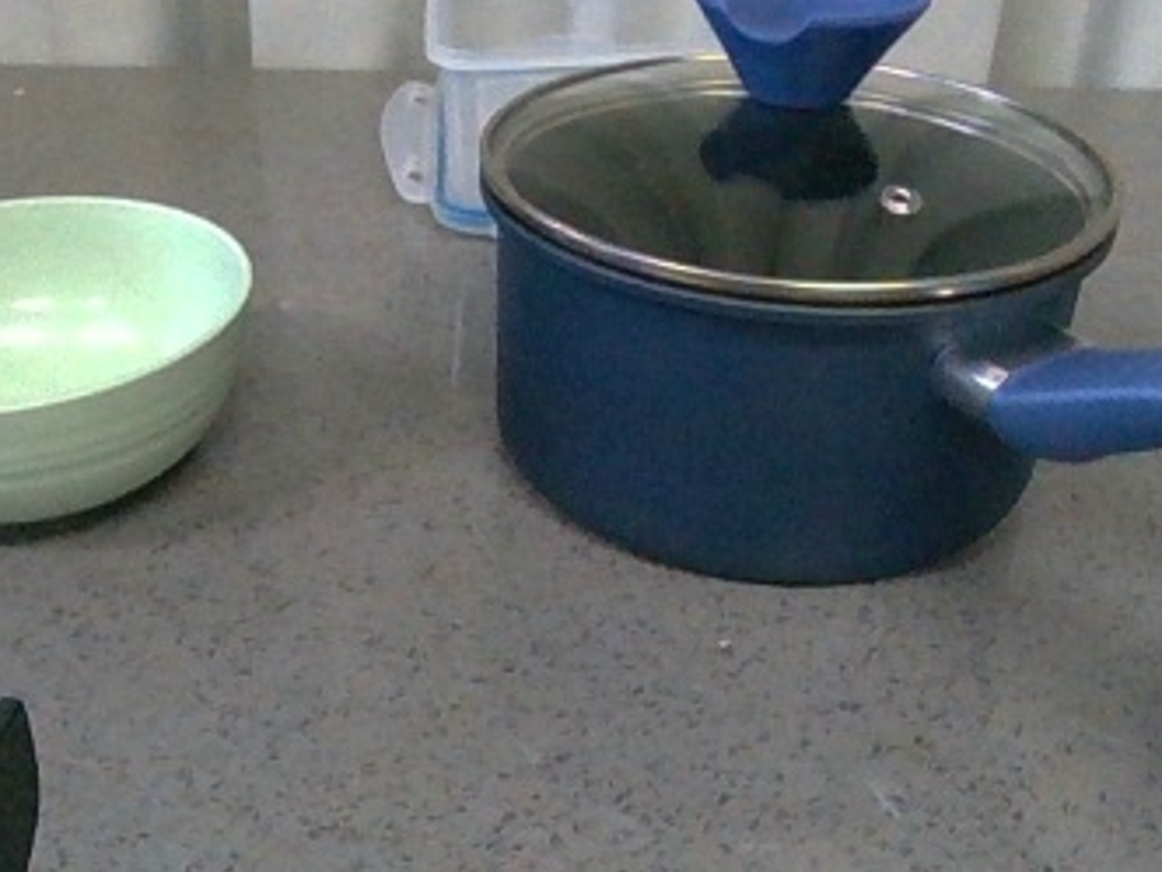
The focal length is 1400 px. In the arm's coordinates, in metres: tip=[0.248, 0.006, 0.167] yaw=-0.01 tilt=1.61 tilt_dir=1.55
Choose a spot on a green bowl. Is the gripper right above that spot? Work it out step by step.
Green bowl: at (15, 358)
Where the gripper would land: below the image
Gap right in the image ~ -0.151 m
Gap up in the image ~ 0.319 m
Image right, in the arm's axes = (cos(yaw), sin(yaw)) = (cos(-0.01), sin(-0.01)) = (1.000, -0.010)
Image up, in the arm's axes = (-sin(yaw), cos(yaw)) = (0.010, 1.000)
Move = gap right * image right + gap up * image up = -0.151 * (1.000, -0.010) + 0.319 * (0.010, 1.000) = (-0.148, 0.321) m
Goal = tip + move = (0.248, 0.006) + (-0.148, 0.321) = (0.100, 0.327) m
Length of the move = sqrt((-0.148)**2 + 0.321**2) = 0.353 m
Lined up (within 0.02 m)? 0.353 >= 0.02, so no
